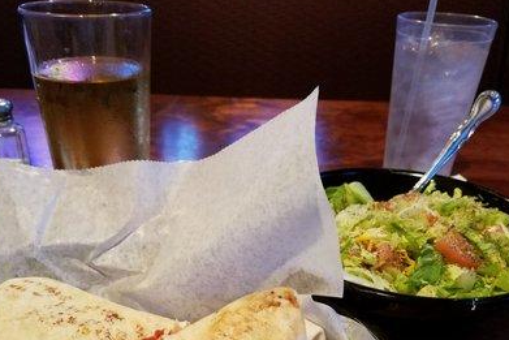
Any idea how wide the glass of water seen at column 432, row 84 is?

0.067 m

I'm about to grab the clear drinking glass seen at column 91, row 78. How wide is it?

0.079 m

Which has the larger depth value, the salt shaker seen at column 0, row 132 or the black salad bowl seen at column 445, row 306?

the salt shaker

